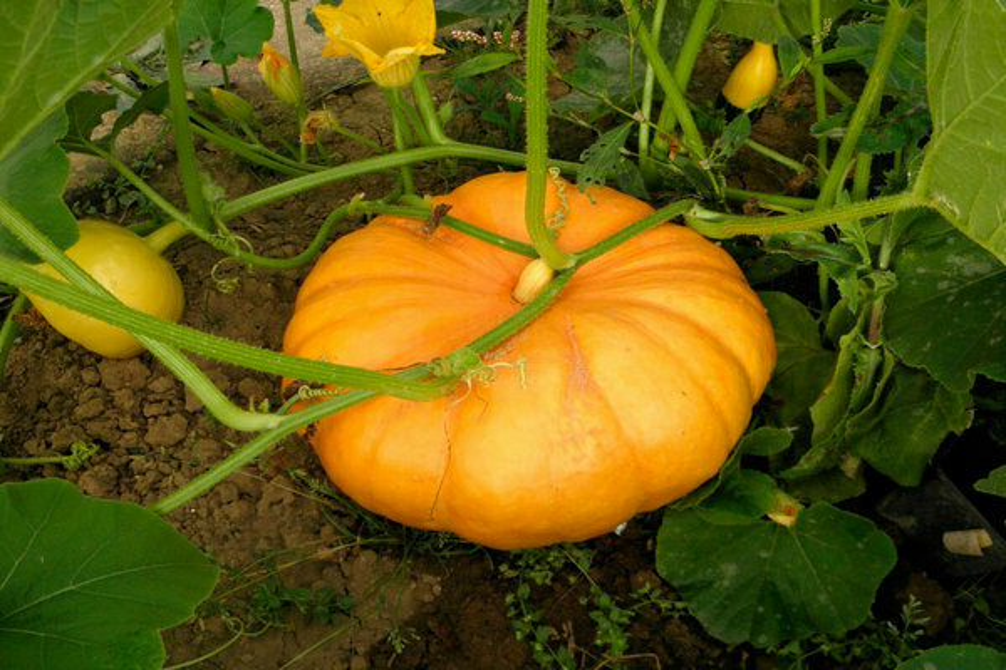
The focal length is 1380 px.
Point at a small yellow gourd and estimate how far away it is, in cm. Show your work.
Position in the image: (121, 282)
Endpoints: (72, 339), (148, 245)
Size in pixels = √((148 − 72)² + (339 − 245)²) = 121 px
Real size ≈ 10.0 cm
Depth = focal length × real size / size in pixels = 1380 × 10.0 / 121 = 114.0 cm
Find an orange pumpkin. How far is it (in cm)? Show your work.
Position in the image: (549, 384)
Endpoints: (287, 350), (773, 364)
Size in pixels = √((773 − 287)² + (364 − 350)²) = 486 px
Real size ≈ 36.1 cm
Depth = focal length × real size / size in pixels = 1380 × 36.1 / 486 = 102.5 cm
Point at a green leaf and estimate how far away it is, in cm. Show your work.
Position in the image: (775, 573)
Endpoints: (658, 572), (886, 573)
Size in pixels = √((886 − 658)² + (573 − 572)²) = 228 px
Real size ≈ 17.5 cm
Depth = focal length × real size / size in pixels = 1380 × 17.5 / 228 = 105.9 cm
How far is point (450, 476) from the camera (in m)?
1.006
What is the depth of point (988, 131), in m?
0.845
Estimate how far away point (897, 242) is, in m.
1.058
